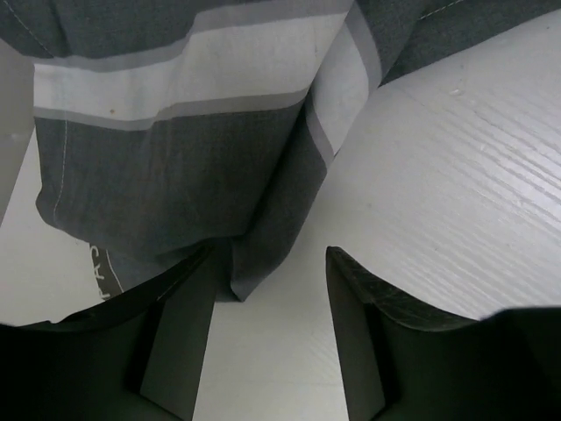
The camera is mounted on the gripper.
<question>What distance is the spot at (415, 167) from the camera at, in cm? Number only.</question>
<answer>15.6</answer>
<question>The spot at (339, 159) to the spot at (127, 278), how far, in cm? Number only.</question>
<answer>14.3</answer>
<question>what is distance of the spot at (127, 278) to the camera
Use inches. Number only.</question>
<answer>8.1</answer>
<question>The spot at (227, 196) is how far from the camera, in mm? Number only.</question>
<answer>154</answer>
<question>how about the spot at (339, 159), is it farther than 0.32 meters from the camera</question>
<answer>No.</answer>
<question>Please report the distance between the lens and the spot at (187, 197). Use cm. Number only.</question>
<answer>15.7</answer>
